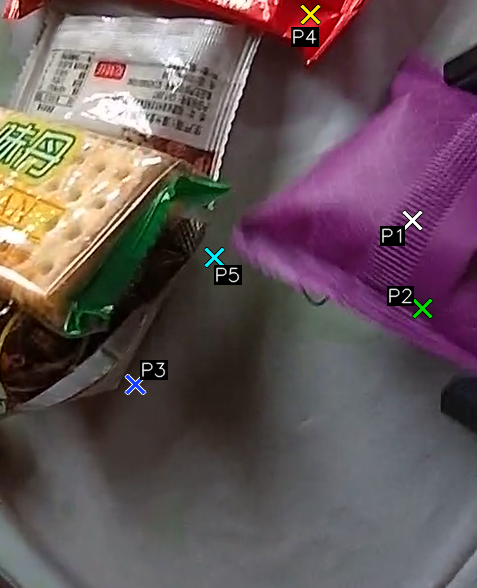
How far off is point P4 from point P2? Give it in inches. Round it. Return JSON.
{"answer_in": 3}
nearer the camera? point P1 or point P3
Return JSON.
{"answer": "point P1"}
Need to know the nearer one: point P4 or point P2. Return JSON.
{"answer": "point P2"}
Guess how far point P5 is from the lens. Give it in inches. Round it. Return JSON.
{"answer_in": 6}
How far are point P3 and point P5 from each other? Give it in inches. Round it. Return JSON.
{"answer_in": 2}
